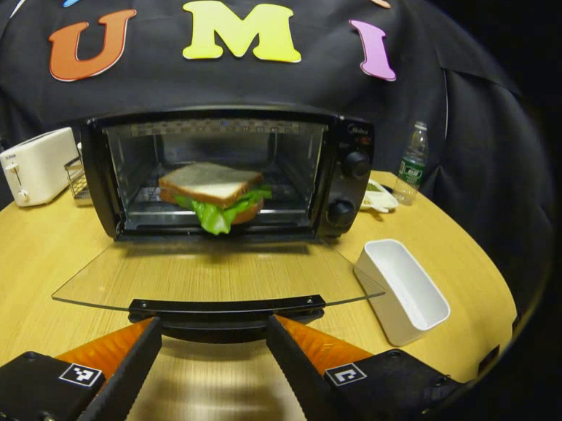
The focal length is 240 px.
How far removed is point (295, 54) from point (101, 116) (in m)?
0.569

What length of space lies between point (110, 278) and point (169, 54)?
1.948 feet

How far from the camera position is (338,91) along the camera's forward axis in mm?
593

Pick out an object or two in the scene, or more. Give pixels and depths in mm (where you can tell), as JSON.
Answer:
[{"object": "black electric oven", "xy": [351, 151], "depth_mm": 238}, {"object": "white toaster", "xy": [38, 166], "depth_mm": 245}, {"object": "white rectangular dish", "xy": [402, 289]}, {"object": "sandwich", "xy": [212, 191], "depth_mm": 235}, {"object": "small wire rack", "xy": [78, 177]}]

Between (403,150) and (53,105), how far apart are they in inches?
45.14

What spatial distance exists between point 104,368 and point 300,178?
30.1 cm

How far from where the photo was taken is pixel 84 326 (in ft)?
0.449

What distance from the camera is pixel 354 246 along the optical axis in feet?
1.057

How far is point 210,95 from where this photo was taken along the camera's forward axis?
505 millimetres

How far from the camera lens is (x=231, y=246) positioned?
11.32 inches

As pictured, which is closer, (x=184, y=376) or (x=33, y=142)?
(x=184, y=376)

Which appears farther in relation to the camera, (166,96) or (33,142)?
(166,96)

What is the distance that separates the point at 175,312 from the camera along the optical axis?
0.407 ft

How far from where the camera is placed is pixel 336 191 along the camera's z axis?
264 millimetres

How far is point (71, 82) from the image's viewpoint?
1.105 feet

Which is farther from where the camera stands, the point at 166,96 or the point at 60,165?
the point at 166,96

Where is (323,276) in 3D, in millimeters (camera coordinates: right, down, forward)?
(54, 87, 263)

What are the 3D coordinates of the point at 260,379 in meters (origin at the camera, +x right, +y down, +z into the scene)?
(-0.004, 0.155, 0.142)
